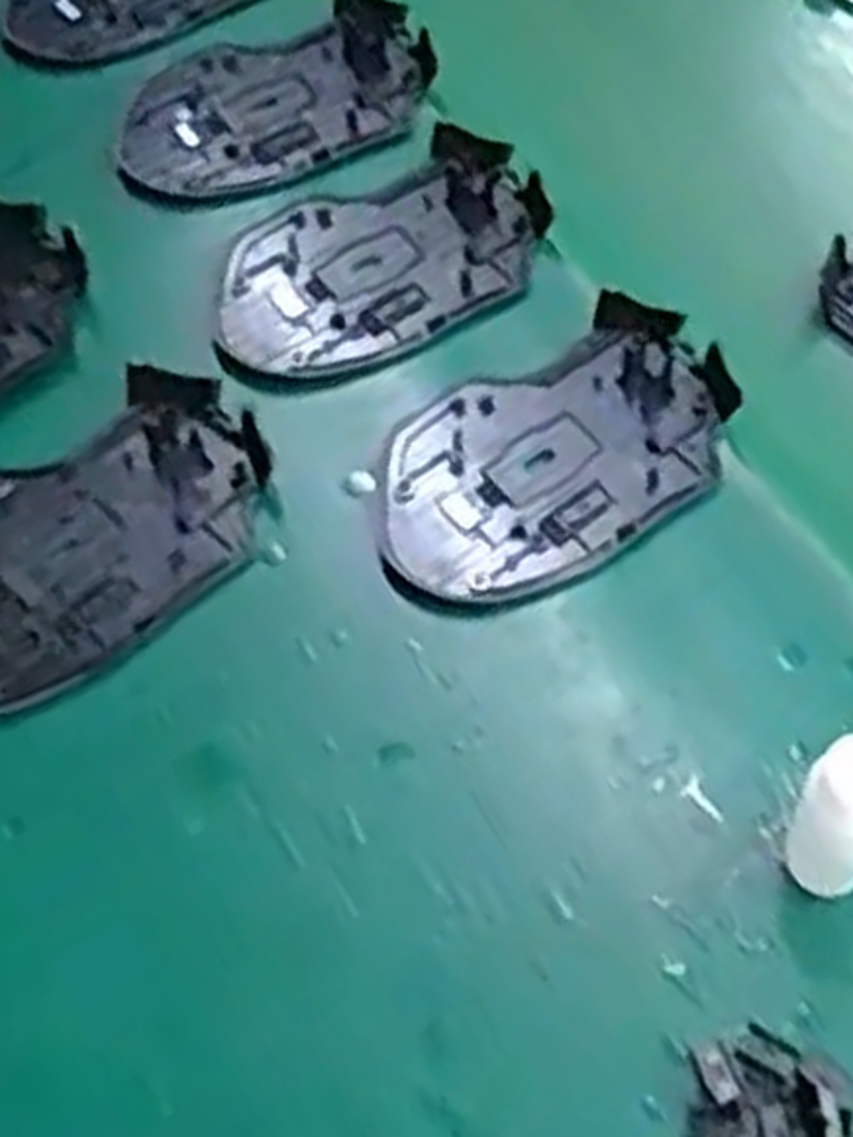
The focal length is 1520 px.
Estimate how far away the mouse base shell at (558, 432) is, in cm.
45.4
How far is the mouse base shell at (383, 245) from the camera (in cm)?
49.8
